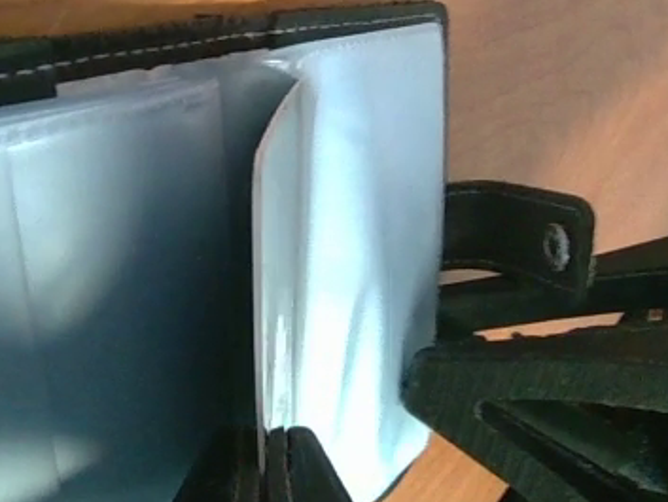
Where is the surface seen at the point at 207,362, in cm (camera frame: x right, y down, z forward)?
(-1.9, 1.6, 11.0)

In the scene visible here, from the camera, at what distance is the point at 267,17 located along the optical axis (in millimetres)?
109

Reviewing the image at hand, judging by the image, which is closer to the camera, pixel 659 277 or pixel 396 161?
pixel 396 161

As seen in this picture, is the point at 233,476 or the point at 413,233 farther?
the point at 413,233

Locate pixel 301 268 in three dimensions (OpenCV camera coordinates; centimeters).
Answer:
(-0.5, 0.3, 12.3)

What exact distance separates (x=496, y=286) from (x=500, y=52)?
62 mm

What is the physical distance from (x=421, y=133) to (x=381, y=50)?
0.021 meters

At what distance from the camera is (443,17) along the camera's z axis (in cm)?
15.2

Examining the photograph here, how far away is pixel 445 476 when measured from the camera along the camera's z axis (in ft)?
0.783

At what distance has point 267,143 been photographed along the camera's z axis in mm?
104

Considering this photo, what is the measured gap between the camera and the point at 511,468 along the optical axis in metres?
0.159

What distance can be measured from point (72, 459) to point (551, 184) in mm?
200

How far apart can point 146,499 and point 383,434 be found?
2.46 inches

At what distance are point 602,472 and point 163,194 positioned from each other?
0.389 ft

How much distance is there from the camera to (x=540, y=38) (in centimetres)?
21.4

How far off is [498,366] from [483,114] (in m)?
0.072

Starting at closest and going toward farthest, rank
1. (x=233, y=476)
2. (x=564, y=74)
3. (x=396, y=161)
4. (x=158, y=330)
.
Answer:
1. (x=233, y=476)
2. (x=158, y=330)
3. (x=396, y=161)
4. (x=564, y=74)

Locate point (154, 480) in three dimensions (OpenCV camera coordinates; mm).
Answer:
(-26, 32, 105)

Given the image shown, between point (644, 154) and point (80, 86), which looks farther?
point (644, 154)

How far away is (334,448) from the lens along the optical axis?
142 mm

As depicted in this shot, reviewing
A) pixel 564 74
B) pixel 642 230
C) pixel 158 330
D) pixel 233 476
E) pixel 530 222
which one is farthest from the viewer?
pixel 642 230

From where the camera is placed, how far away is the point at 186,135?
0.097m

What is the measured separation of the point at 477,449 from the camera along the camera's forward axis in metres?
0.159
